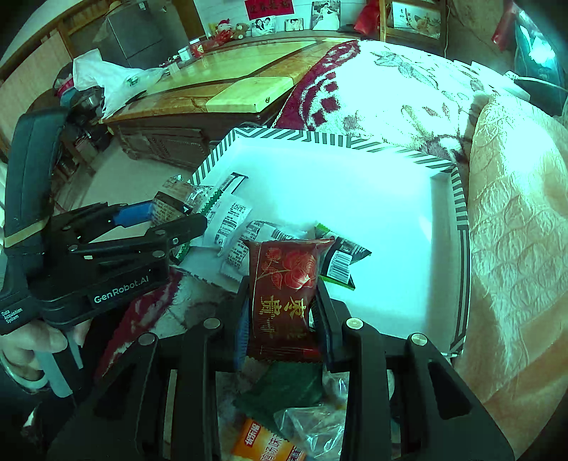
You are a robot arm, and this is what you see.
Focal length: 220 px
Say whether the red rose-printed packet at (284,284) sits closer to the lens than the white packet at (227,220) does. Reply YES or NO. YES
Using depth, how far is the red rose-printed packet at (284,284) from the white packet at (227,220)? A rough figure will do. 153 mm
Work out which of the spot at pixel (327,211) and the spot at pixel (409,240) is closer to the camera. the spot at pixel (409,240)
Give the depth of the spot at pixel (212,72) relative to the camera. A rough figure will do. 642 mm
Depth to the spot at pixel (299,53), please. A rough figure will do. 589 mm
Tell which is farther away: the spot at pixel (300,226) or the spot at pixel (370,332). the spot at pixel (300,226)
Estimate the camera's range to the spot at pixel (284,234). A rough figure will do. 204 mm
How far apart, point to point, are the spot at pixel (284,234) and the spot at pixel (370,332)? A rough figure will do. 143 mm
